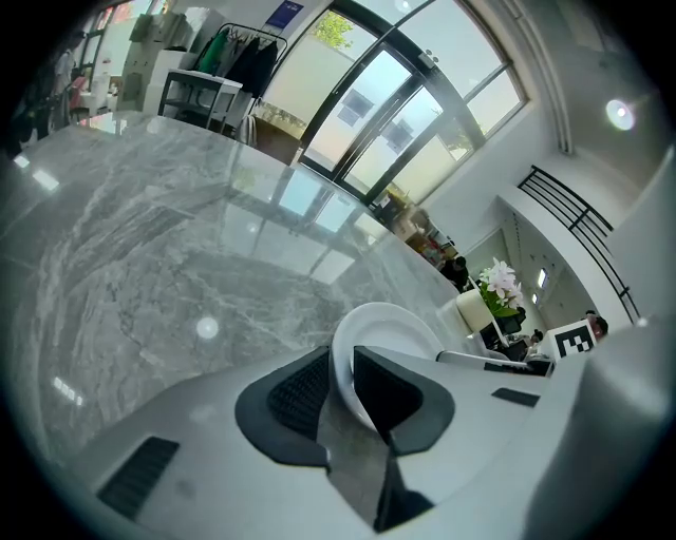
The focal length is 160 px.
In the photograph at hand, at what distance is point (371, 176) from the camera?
2.68m

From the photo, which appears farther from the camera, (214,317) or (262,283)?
(262,283)

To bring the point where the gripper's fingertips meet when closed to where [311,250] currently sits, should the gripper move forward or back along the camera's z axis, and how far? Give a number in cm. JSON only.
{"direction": "forward", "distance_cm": 5.8}

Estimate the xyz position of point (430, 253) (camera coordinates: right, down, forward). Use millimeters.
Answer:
(1762, -325, 2882)

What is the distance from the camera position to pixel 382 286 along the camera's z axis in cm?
21.5

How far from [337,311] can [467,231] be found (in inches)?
179.56

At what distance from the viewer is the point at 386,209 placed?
9.449ft

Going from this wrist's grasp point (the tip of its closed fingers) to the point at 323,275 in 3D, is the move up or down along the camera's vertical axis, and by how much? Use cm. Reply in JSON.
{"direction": "up", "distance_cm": 4.8}

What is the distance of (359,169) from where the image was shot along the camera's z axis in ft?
8.43

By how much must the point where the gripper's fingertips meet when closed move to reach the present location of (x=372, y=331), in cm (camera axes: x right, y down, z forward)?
(2.0, 0.1, 2.5)

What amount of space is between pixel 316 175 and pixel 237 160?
2.70m

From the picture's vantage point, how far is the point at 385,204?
9.360 ft

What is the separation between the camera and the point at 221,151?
170 mm

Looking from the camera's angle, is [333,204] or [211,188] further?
[333,204]

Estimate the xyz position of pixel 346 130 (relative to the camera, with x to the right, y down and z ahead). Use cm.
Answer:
(10.3, -224.0, 206.3)

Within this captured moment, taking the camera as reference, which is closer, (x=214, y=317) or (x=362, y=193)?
(x=214, y=317)

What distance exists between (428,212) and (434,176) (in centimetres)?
76.6

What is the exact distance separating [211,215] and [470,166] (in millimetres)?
3863

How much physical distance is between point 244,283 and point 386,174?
10.596 feet

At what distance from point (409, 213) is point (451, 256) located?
1444 mm

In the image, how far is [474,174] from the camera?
7.534 ft

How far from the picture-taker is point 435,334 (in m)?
0.23

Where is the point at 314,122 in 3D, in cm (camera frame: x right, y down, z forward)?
(-40.4, -227.2, 191.8)

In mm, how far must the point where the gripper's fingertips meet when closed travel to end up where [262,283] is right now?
79

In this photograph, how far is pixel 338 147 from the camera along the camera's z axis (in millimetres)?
2264

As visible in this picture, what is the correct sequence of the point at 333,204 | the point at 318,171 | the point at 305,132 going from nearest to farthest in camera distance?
the point at 333,204, the point at 305,132, the point at 318,171

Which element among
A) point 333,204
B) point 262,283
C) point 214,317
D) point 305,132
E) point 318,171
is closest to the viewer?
point 214,317
